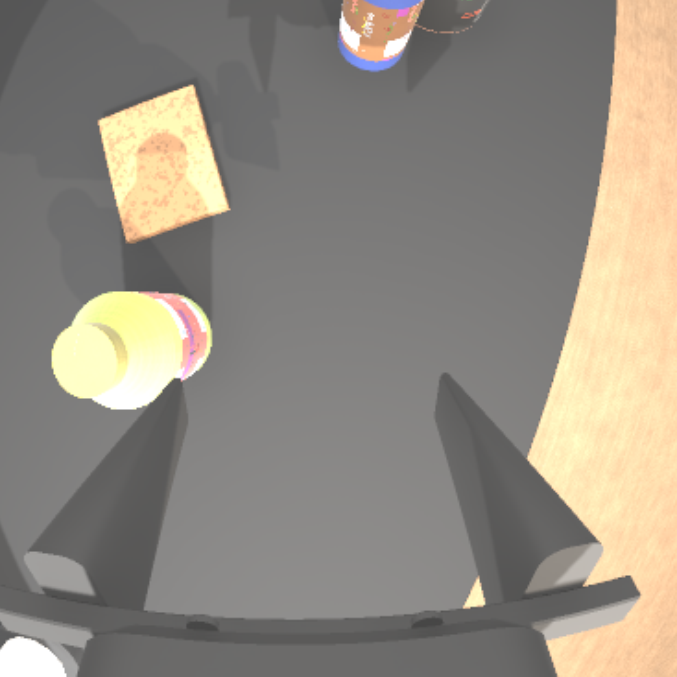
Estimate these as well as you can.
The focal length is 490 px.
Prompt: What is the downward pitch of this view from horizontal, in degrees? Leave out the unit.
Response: 84

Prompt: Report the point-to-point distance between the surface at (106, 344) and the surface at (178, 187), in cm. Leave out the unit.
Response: 15.1

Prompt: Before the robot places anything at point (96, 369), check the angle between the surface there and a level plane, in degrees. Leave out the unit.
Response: 0

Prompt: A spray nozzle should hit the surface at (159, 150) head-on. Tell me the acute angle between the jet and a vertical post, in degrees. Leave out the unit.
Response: 0

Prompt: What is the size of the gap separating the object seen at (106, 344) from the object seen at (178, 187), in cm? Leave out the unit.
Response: 3.9

